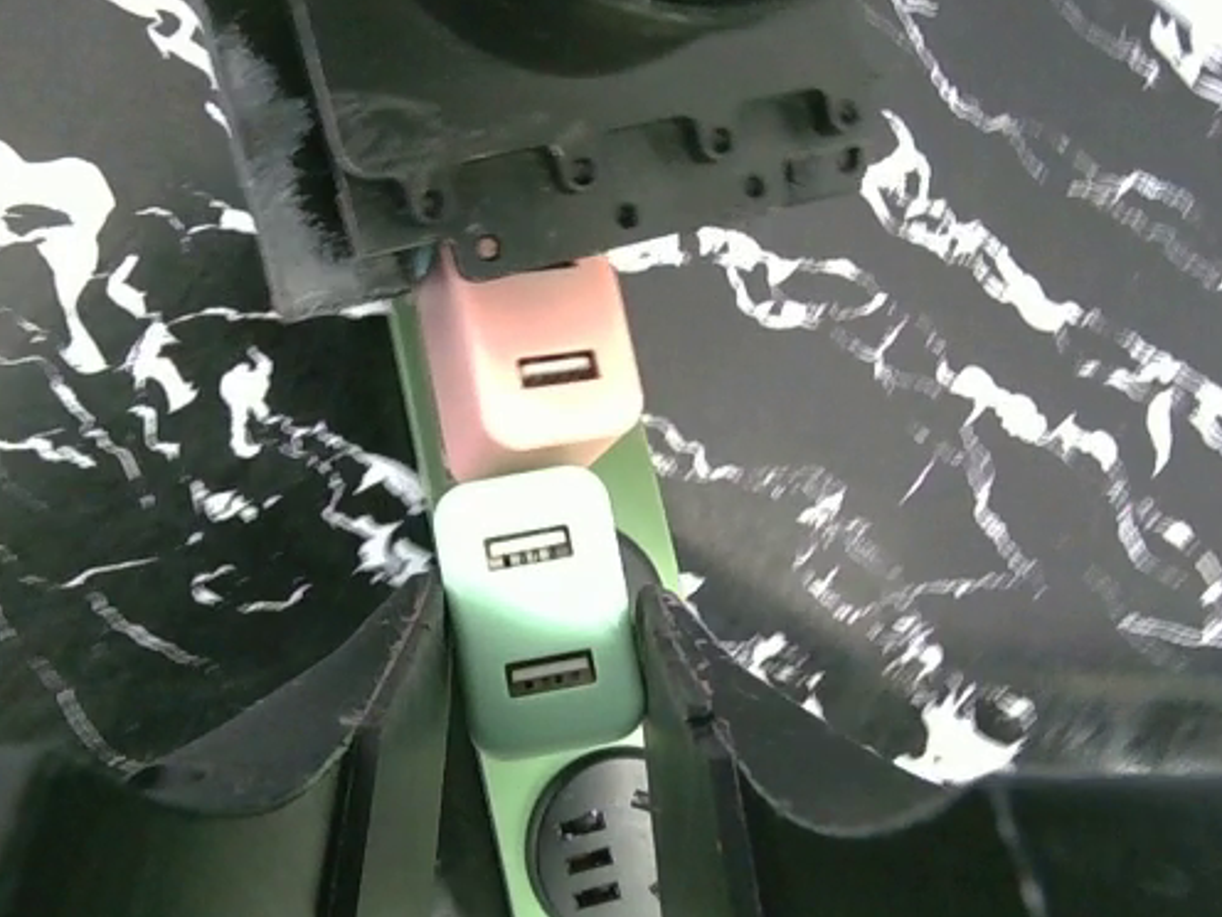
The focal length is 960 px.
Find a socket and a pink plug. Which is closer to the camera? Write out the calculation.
Socket: at (590, 841), depth ≈ 17.5 cm
Pink plug: at (528, 348), depth ≈ 14.4 cm
Depths: 14.4 < 17.5
Answer: pink plug
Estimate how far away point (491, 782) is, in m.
0.175
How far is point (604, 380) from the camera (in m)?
0.146
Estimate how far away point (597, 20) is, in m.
0.093
